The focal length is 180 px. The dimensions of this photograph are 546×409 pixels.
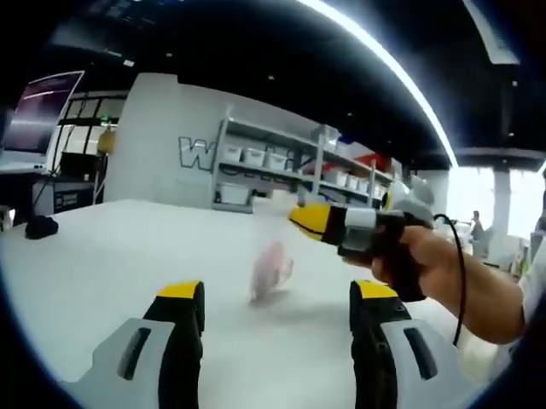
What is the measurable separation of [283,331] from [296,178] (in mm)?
2870

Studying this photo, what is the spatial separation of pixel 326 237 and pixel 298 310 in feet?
0.316

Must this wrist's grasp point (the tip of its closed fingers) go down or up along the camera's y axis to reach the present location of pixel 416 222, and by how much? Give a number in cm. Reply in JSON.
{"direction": "up", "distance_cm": 3.0}

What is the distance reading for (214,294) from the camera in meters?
0.200

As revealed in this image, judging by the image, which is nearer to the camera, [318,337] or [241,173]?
[318,337]

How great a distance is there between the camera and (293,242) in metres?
0.565

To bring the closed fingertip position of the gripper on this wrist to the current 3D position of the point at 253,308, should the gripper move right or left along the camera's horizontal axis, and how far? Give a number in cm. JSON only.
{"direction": "left", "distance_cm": 2.4}

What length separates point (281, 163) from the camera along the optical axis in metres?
2.619

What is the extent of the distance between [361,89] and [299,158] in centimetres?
170.4

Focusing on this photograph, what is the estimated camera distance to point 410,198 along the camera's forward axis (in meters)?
0.173

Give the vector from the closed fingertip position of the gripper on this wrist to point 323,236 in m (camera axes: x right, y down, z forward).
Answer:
(0.055, -0.015, 0.071)

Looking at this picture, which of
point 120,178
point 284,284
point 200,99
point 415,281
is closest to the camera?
point 415,281

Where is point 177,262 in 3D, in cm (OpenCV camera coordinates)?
(-16.6, 9.7, 26.4)

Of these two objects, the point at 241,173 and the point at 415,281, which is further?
the point at 241,173

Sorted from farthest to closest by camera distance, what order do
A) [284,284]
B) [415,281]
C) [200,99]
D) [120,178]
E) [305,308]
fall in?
[200,99] → [120,178] → [284,284] → [305,308] → [415,281]

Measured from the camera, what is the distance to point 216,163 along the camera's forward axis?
6.665 ft

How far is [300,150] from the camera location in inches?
125.74

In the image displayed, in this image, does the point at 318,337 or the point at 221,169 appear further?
the point at 221,169

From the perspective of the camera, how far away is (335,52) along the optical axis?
1.633 meters

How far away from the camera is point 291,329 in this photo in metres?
0.155

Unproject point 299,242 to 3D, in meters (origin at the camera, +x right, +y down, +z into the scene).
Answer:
(0.074, 0.121, 0.567)

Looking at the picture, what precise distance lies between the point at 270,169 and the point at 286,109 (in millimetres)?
1552

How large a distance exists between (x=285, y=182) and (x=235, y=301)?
10.102ft

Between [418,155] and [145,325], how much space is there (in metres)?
5.506

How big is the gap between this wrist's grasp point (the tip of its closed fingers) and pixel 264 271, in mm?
82

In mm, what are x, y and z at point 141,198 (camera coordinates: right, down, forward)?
(-1932, -76, 2086)

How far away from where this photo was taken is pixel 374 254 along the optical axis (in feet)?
0.543
